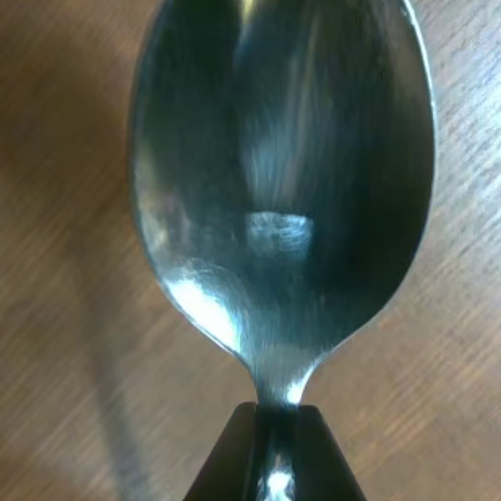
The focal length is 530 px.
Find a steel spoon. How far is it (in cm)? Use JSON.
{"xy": [282, 124], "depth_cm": 8.2}
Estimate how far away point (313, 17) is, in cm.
7.9
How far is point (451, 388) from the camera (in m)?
0.154
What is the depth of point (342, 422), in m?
0.153
